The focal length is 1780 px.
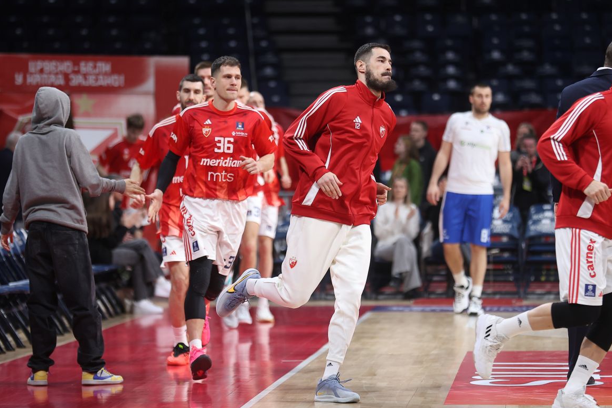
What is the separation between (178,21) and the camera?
34.2 metres

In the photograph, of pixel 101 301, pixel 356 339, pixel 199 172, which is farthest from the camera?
pixel 101 301

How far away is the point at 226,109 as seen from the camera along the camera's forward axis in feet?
39.6

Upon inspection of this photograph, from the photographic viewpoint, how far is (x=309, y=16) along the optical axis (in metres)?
35.3

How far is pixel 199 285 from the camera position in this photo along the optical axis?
11554mm

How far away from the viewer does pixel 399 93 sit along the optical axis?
1211 inches

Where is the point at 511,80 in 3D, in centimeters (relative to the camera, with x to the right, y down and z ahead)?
(358, -215, 3091)

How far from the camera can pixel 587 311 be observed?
349 inches

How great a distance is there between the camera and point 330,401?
32.0 feet

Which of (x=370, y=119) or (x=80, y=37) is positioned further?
(x=80, y=37)

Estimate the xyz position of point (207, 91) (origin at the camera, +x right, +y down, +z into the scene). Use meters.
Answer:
(-0.79, -0.90, 14.23)

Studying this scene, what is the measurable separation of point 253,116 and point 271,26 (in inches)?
899

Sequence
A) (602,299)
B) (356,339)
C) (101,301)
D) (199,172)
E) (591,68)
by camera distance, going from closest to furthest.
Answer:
(602,299), (199,172), (356,339), (101,301), (591,68)

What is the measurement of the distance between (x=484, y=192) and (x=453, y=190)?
35 cm

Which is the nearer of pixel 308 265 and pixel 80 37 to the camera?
pixel 308 265

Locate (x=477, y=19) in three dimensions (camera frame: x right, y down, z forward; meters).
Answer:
(3.25, -3.50, 33.63)

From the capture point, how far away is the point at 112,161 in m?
22.9

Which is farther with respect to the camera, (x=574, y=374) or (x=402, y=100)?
(x=402, y=100)

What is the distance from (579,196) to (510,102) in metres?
21.3

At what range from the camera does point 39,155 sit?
1113 centimetres

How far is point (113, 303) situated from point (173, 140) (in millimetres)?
7552

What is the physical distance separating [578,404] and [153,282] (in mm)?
12067

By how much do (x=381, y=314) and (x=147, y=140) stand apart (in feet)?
19.1
